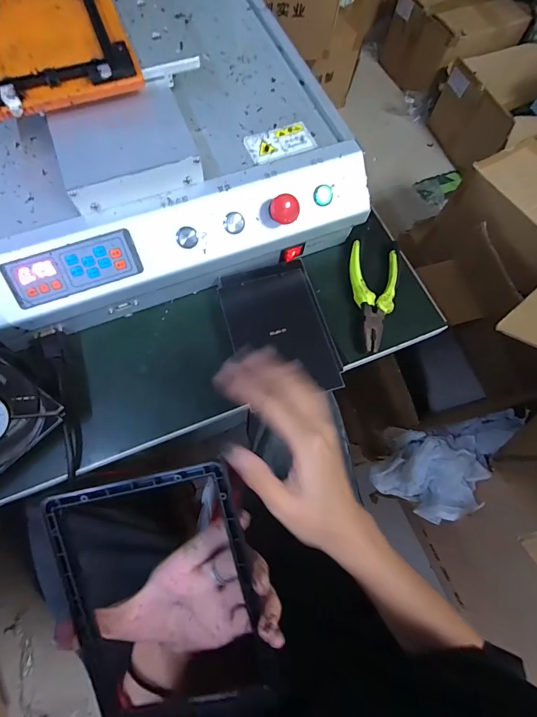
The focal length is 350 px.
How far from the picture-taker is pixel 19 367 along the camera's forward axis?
0.34 metres

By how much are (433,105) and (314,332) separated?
5.713 ft

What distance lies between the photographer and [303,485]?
0.24m

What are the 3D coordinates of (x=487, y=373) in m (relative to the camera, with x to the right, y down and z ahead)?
(0.526, 0.033, 0.866)

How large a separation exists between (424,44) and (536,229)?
4.292 feet

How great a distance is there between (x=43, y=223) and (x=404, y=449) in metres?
0.60

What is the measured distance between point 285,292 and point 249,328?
6.1 centimetres

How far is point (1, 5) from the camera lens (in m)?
0.32

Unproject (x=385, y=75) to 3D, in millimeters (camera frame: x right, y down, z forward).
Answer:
(560, -1366, 1619)

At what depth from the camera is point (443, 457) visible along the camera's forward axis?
0.56 m

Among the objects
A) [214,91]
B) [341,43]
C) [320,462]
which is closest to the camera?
[320,462]

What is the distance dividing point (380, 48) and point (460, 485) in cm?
203.5

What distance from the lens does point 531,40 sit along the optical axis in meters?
1.47

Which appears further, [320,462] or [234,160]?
[234,160]

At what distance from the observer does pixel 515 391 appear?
819 millimetres

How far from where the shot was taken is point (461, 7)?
1310mm

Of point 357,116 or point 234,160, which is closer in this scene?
point 234,160

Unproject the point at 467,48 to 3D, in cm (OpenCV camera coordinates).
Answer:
(80.4, -125.9, 137.4)

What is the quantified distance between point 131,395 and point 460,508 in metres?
0.51

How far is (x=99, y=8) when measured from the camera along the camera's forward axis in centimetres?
32.0

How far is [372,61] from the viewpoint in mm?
1647

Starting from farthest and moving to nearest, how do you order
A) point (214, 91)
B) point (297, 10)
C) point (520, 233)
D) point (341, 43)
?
1. point (341, 43)
2. point (297, 10)
3. point (520, 233)
4. point (214, 91)

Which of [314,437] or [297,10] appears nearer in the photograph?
[314,437]
